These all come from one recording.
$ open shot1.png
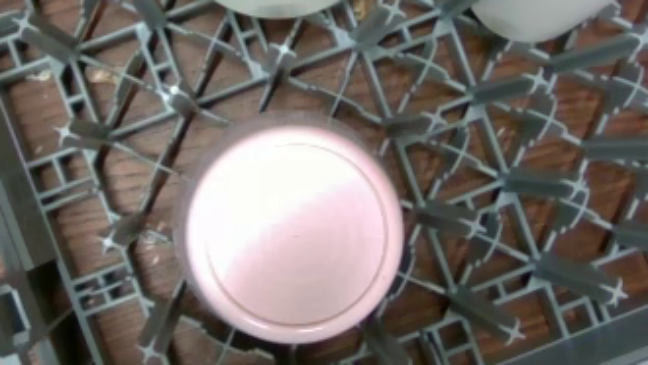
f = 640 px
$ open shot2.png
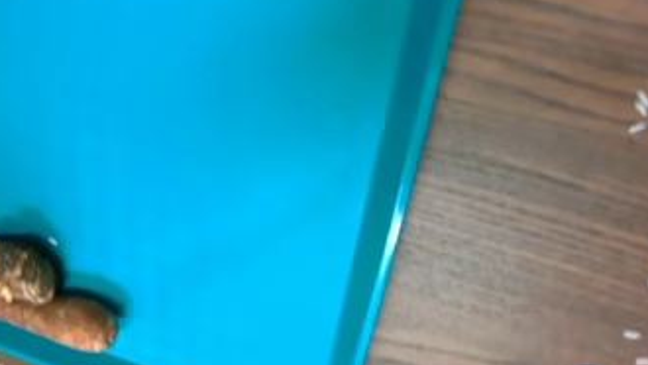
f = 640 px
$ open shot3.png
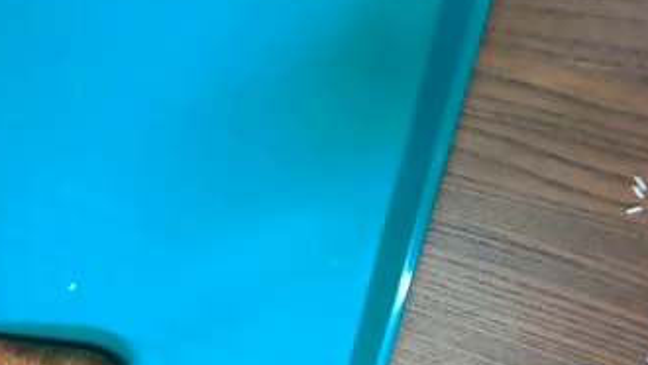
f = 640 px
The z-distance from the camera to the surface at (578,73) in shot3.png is 0.229 m.
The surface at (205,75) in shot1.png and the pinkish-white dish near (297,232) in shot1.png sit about 0.126 m from each other.
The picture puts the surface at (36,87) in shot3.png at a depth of 0.287 m.
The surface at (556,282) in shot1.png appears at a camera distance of 0.367 m.
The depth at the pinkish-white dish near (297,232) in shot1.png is 0.284 m.
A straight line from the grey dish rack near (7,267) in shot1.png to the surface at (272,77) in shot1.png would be 0.172 m long.
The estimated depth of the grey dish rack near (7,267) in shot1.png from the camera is 0.285 m.
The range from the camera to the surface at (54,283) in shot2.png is 0.324 m.
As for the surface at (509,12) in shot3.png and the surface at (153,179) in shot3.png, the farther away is the surface at (153,179) in shot3.png.
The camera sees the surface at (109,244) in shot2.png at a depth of 0.319 m.
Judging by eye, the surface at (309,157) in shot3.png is 0.265 m from the camera.
